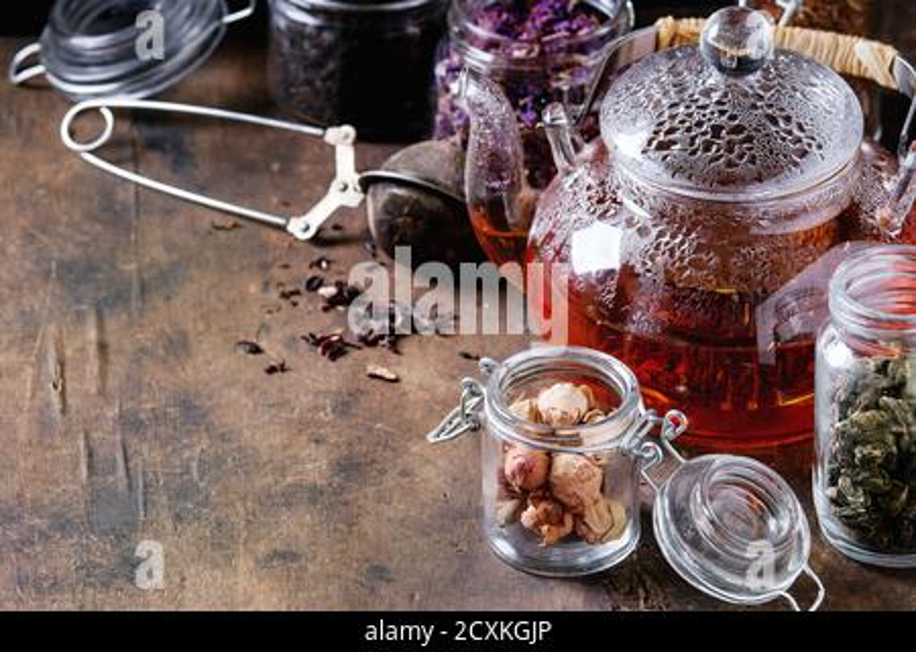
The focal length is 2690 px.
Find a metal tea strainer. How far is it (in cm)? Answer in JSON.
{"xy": [294, 225], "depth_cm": 103.3}
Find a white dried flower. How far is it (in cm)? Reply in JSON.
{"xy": [564, 404], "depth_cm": 87.7}
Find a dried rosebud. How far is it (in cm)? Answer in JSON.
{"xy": [575, 481], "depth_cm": 86.3}
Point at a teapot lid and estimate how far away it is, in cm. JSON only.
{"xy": [731, 115], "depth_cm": 89.4}
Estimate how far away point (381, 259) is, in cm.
102.2
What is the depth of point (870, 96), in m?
1.001
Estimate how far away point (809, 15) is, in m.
1.038
